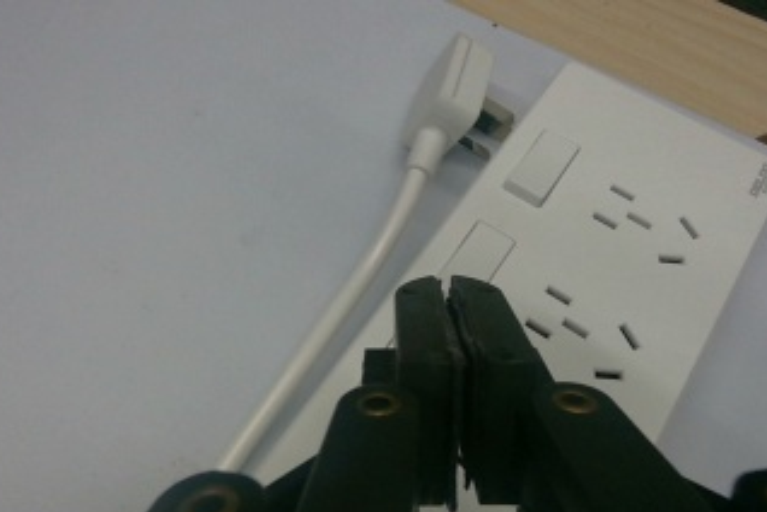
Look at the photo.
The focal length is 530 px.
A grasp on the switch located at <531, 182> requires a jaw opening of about 0.5 in.
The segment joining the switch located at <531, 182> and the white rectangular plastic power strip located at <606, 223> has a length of 1.0 in.
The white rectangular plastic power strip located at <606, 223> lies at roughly 6.4 in from the camera.
